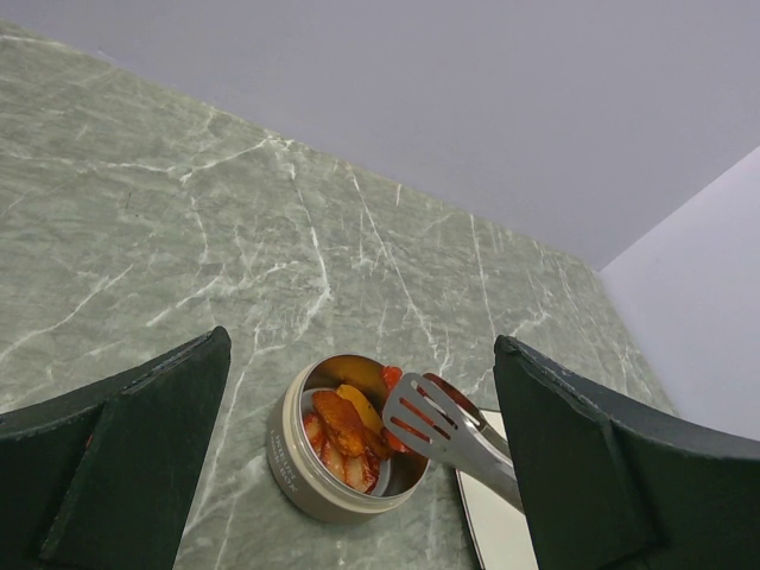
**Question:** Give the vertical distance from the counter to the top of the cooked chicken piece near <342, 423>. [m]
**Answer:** Around 0.055 m.

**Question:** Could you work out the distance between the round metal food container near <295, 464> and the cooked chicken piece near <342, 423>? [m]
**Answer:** Around 0.044 m.

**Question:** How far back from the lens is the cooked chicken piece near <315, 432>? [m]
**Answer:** Around 0.328 m.

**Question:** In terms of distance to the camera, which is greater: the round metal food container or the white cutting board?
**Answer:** The white cutting board.

